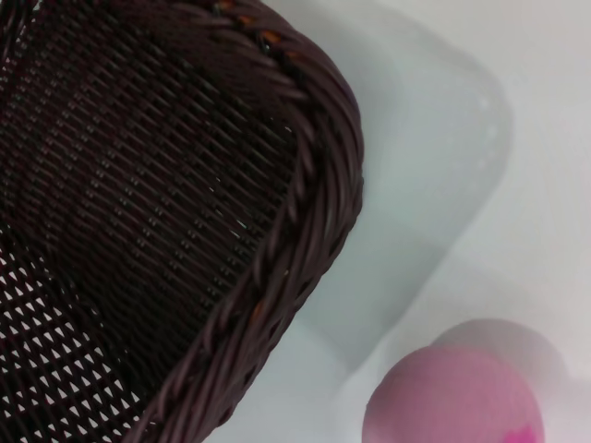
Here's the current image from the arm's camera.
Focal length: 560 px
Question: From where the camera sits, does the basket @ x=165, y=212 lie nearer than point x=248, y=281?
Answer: No.

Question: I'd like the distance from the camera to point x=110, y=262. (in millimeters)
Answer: Approximately 282mm.

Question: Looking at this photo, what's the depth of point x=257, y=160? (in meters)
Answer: Approximately 0.26m.

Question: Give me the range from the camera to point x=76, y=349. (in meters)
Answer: Approximately 0.26m.

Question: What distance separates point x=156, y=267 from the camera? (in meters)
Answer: Approximately 0.27m.

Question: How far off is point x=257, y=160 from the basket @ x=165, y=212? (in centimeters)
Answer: Approximately 5cm.

